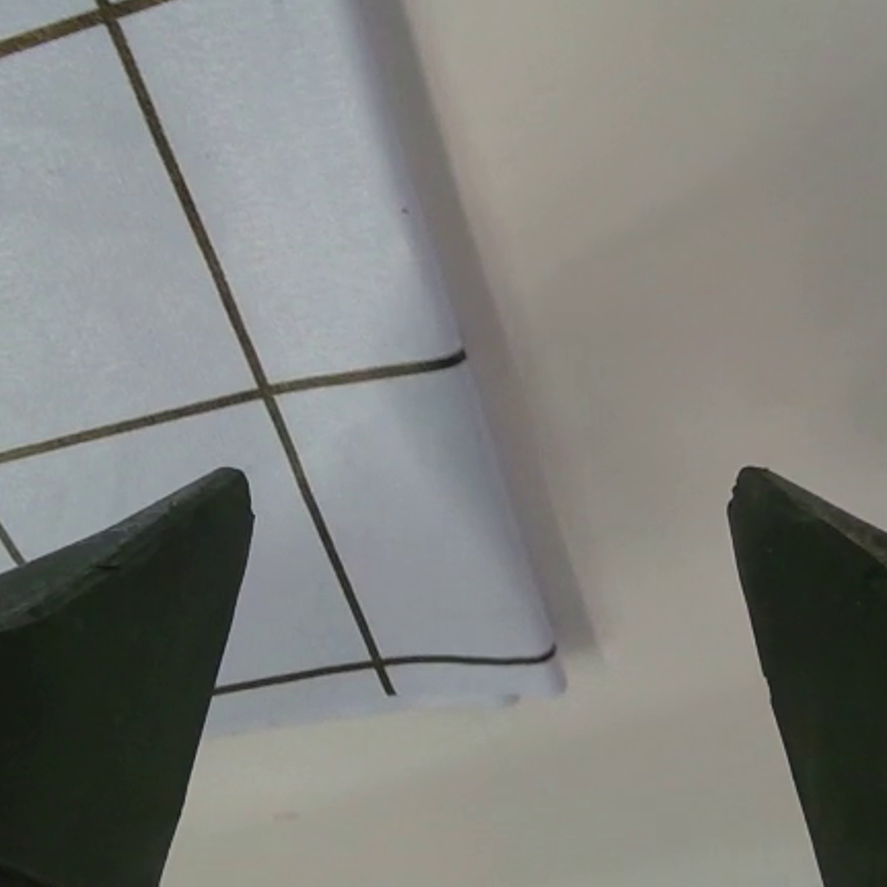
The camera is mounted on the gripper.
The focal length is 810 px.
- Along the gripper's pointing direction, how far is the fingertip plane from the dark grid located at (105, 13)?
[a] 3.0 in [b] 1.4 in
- a
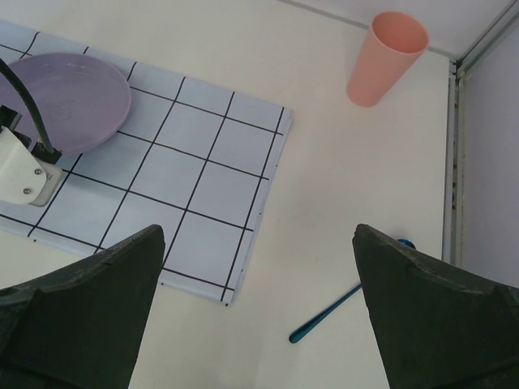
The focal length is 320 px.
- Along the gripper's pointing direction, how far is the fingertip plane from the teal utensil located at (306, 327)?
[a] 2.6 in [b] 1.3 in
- b
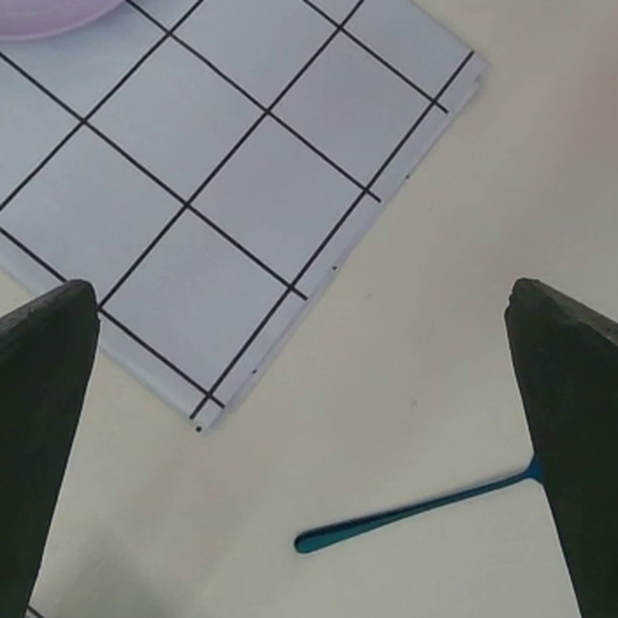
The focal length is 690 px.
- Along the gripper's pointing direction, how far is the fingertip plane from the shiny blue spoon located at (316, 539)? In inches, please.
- 0.8 in
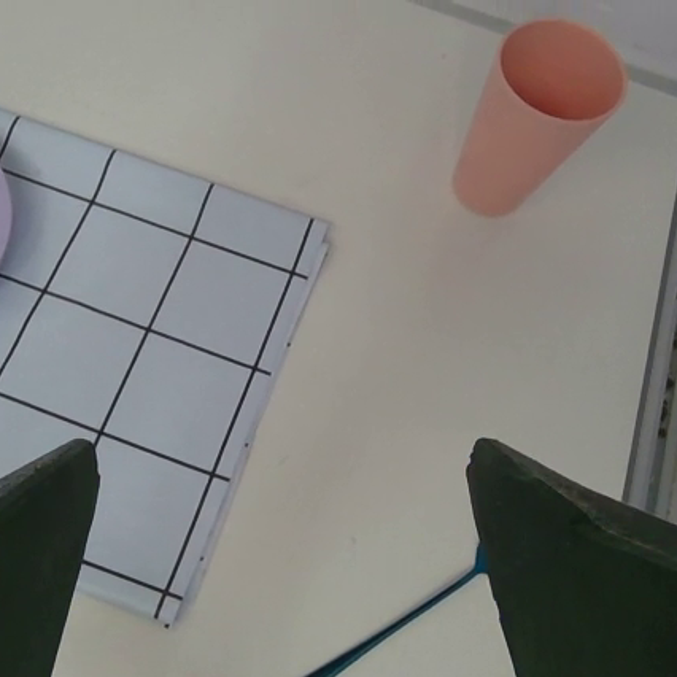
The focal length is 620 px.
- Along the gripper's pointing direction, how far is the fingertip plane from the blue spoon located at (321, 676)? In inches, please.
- 0.7 in
